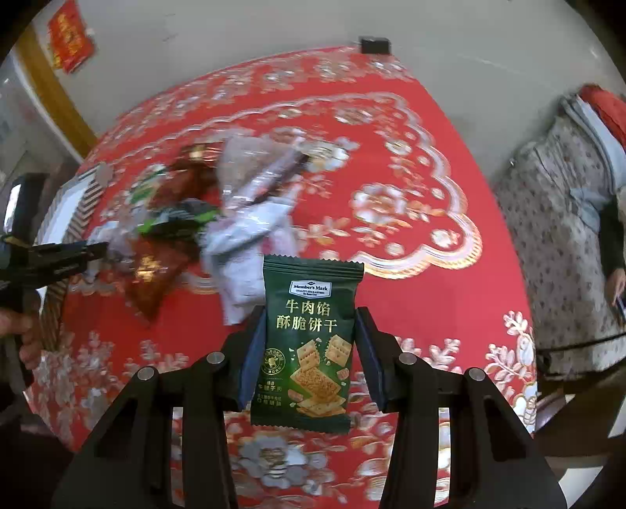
camera to the dark green cracker packet @ (309, 337) distance pls
1. 0.050 m
2. 0.074 m
3. 0.110 m
4. 0.163 m
Answer: 3
If I'm looking through this camera, how far away is pixel (447, 114)?
1. 0.592 m
2. 0.307 m
3. 1.141 m
Answer: 1
Which object lies further away from the lens, pixel (406, 303) or pixel (357, 196)?
1. pixel (357, 196)
2. pixel (406, 303)
Answer: 1
how about pixel (259, 405), is it farther than 0.042 m from the camera
1. Yes
2. No
Answer: 1
